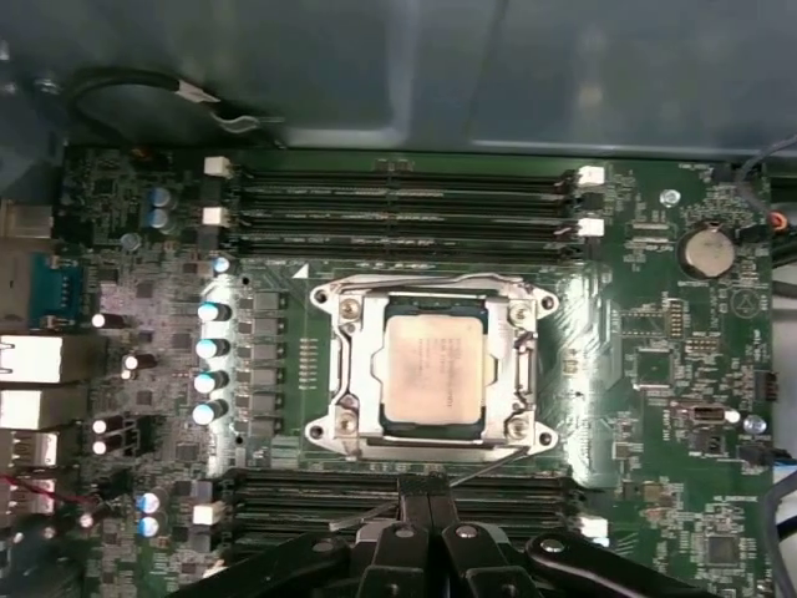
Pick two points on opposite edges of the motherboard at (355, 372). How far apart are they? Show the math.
True size ≈ 27.7 cm
Opposite edges: (102, 373), (770, 371)
Apparent size = √((770 - 102)² + (373 - 371)²) = 668 px
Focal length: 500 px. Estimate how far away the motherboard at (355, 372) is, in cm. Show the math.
Distance from the camera = focal length × true size / apparent size = 500 × 27.7 / 668 = 20.7 cm
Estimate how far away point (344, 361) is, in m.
0.200
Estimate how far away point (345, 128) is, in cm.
20.0
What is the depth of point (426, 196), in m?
0.207
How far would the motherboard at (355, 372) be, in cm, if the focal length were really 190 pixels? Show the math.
Distance from the camera = focal length × true size / apparent size = 190 × 27.7 / 668 = 7.9 cm
